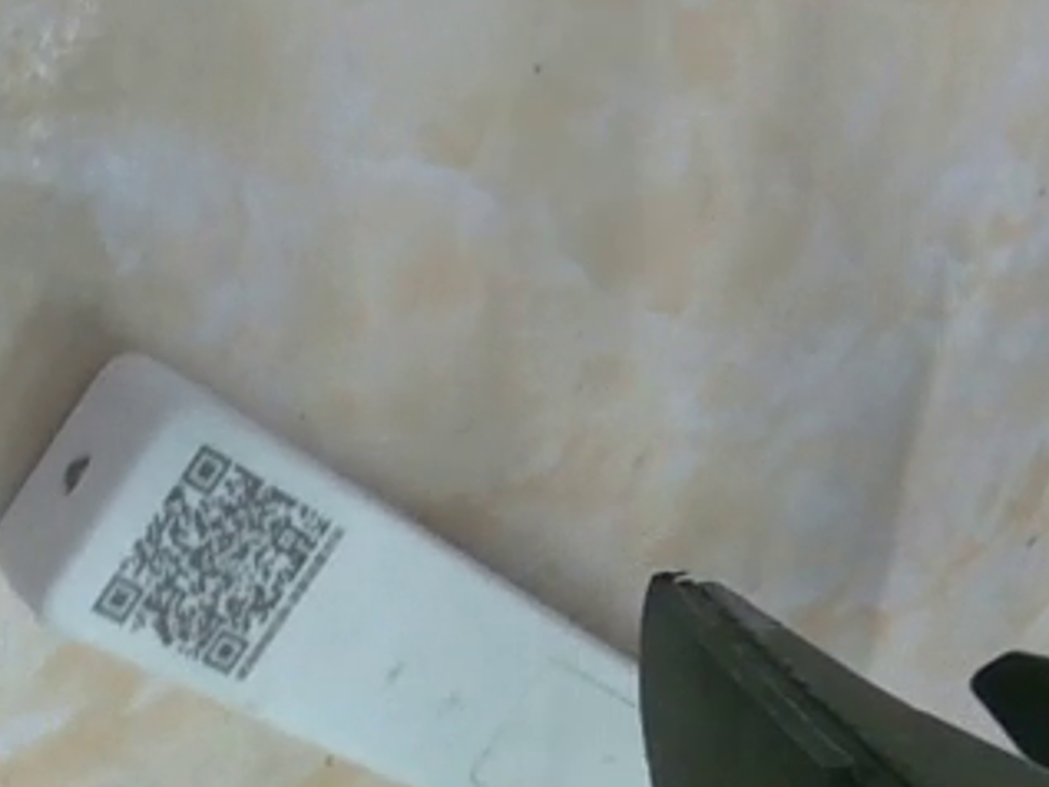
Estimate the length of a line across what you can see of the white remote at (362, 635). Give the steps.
Physical size ≈ 3.5 cm
Edge pixels: (299, 736), (428, 532)
Size in the image = √((428 - 299)² + (736 - 532)²) = 241 px
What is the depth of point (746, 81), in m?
0.236
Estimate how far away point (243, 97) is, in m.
0.189
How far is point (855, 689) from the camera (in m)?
0.125
